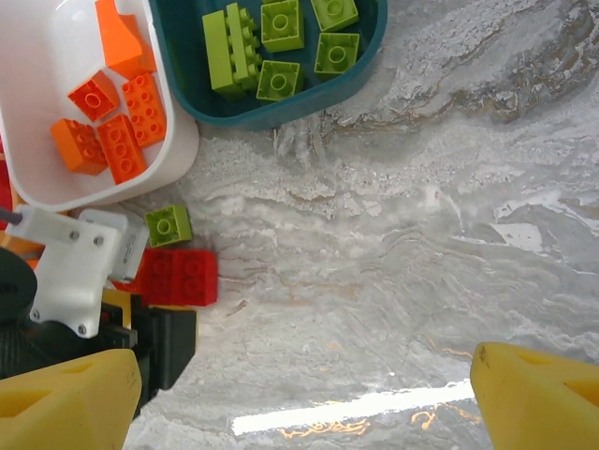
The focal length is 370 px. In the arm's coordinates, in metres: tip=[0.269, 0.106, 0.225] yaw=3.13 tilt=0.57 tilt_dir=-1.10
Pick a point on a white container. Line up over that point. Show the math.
White container: pixel (179, 141)
Going straight down, the gripper lands at: (377, 282)
Gap right in the image ≈ -0.145 m
Gap up in the image ≈ 0.115 m
Image right, in the arm's axes = (cos(yaw), sin(yaw)) = (cos(3.13), sin(3.13)) = (-1.000, 0.012)
Image up, in the arm's axes = (-sin(yaw), cos(yaw)) = (-0.012, -1.000)
Move = gap right × image right + gap up × image up = -0.145 × (-1.000, 0.012) + 0.115 × (-0.012, -1.000) = (0.144, -0.117) m
New position = tip + move = (0.269, 0.106) + (0.144, -0.117) = (0.413, -0.011) m
Length of the move = √(0.144² + (-0.117)²) = 0.186 m
Lined up before the move (within 0.02 m)? 0.186 ≥ 0.02, so no
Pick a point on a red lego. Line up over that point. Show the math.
Red lego: pixel (182, 276)
Going straight down, the gripper lands at: (377, 282)
Gap right in the image ≈ -0.163 m
Gap up in the image ≈ 0.007 m
Image right, in the arm's axes = (cos(yaw), sin(yaw)) = (cos(3.13), sin(3.13)) = (-1.000, 0.012)
Image up, in the arm's axes = (-sin(yaw), cos(yaw)) = (-0.012, -1.000)
Move = gap right × image right + gap up × image up = -0.163 × (-1.000, 0.012) + 0.007 × (-0.012, -1.000) = (0.163, -0.009) m
New position = tip + move = (0.269, 0.106) + (0.163, -0.009) = (0.432, 0.097) m
Length of the move = √(0.163² + (-0.009)²) = 0.163 m
Lined up before the move (within 0.02 m)? 0.163 ≥ 0.02, so no
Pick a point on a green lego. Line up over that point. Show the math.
Green lego: pixel (169, 226)
Going straight down, the gripper lands at: (377, 282)
Gap right in the image ≈ -0.177 m
Gap up in the image ≈ 0.051 m
Image right, in the arm's axes = (cos(yaw), sin(yaw)) = (cos(3.13), sin(3.13)) = (-1.000, 0.012)
Image up, in the arm's axes = (-sin(yaw), cos(yaw)) = (-0.012, -1.000)
Move = gap right × image right + gap up × image up = -0.177 × (-1.000, 0.012) + 0.051 × (-0.012, -1.000) = (0.176, -0.053) m
New position = tip + move = (0.269, 0.106) + (0.176, -0.053) = (0.445, 0.053) m
Length of the move = √(0.176² + (-0.053)²) = 0.184 m
Lined up before the move (within 0.02 m)? 0.184 ≥ 0.02, so no
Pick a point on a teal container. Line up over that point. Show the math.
Teal container: pixel (282, 112)
Going straight down, the gripper lands at: (377, 282)
Gap right in the image ≈ -0.058 m
Gap up in the image ≈ 0.127 m
Image right, in the arm's axes = (cos(yaw), sin(yaw)) = (cos(3.13), sin(3.13)) = (-1.000, 0.012)
Image up, in the arm's axes = (-sin(yaw), cos(yaw)) = (-0.012, -1.000)
Move = gap right × image right + gap up × image up = -0.058 × (-1.000, 0.012) + 0.127 × (-0.012, -1.000) = (0.056, -0.128) m
New position = tip + move = (0.269, 0.106) + (0.056, -0.128) = (0.325, -0.022) m
Length of the move = √(0.056² + (-0.128)²) = 0.140 m
Lined up before the move (within 0.02 m)? 0.140 ≥ 0.02, so no
